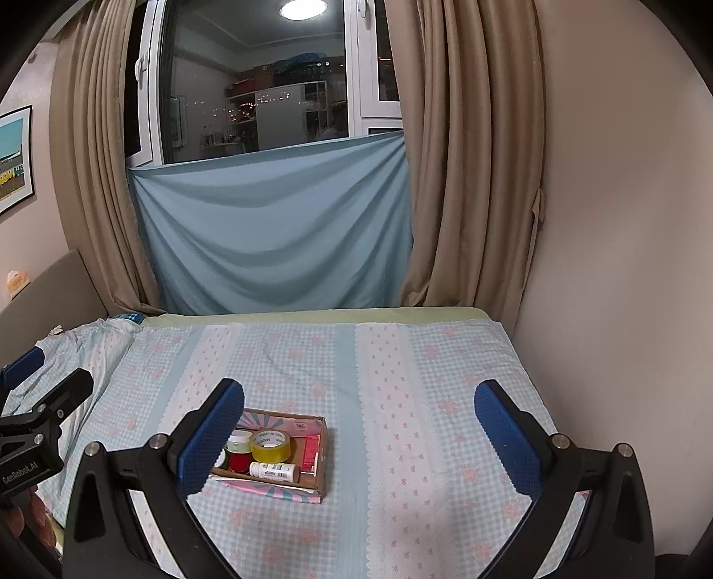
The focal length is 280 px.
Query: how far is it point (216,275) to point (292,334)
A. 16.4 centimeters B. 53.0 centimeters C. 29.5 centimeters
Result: B
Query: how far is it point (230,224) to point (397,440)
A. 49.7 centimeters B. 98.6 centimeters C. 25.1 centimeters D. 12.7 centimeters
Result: B
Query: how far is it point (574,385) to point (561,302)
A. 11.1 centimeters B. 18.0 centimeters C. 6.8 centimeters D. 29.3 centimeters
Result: D
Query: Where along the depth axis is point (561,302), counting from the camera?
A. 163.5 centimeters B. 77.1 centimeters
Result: B
